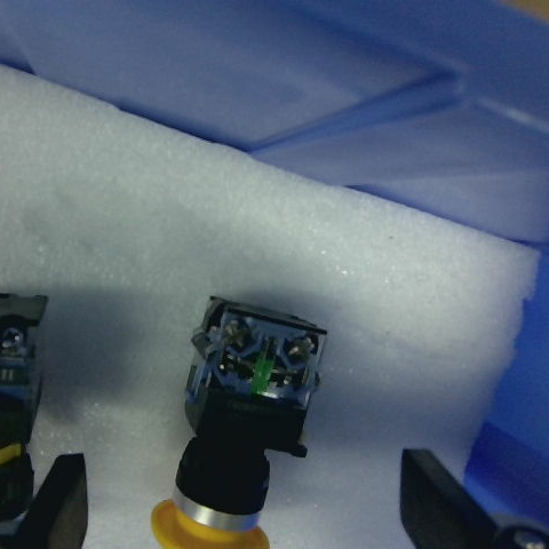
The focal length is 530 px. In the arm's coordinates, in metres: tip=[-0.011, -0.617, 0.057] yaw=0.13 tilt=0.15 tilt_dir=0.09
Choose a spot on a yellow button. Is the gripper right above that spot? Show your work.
Yellow button: pixel (244, 399)
Going straight down, the gripper lands at: (239, 465)
Gap right in the picture: about 0.002 m
Gap up in the picture: about 0.021 m
Picture right, in the arm's axes = (cos(yaw), sin(yaw)) = (cos(0.13), sin(0.13)) = (0.992, 0.130)
Picture up, in the arm's axes = (-sin(yaw), cos(yaw)) = (-0.130, 0.992)
Move = gap right * picture right + gap up * picture up = 0.002 * (0.992, 0.130) + 0.021 * (-0.130, 0.992) = (-0.001, 0.021) m
Goal = tip + move = (-0.011, -0.617) + (-0.001, 0.021) = (-0.012, -0.596) m
Length of the move = sqrt((-0.001)^2 + 0.021^2) = 0.021 m
Lined up (within 0.02 m)? 0.021 >= 0.02, so no
